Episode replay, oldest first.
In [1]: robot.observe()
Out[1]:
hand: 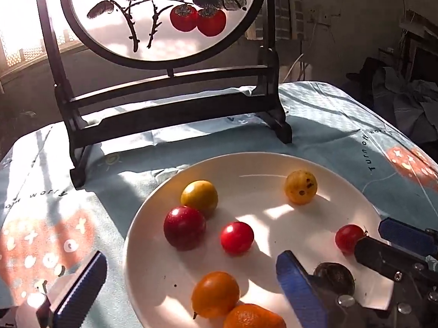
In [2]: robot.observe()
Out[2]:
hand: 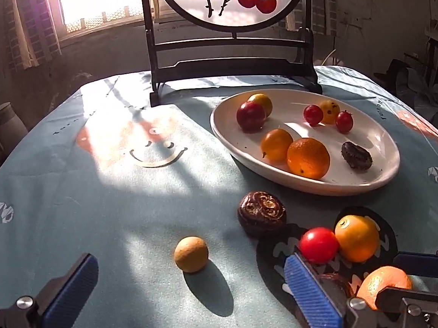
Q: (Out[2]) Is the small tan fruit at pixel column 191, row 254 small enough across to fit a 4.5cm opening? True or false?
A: True
